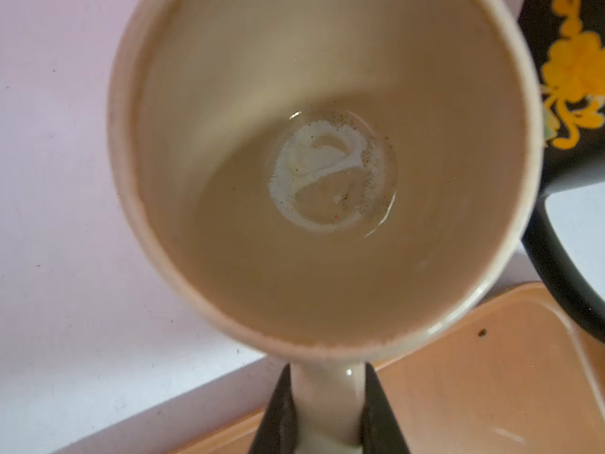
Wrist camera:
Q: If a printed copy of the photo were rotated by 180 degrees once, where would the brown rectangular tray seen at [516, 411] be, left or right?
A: left
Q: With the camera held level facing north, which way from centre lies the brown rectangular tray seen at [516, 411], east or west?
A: east
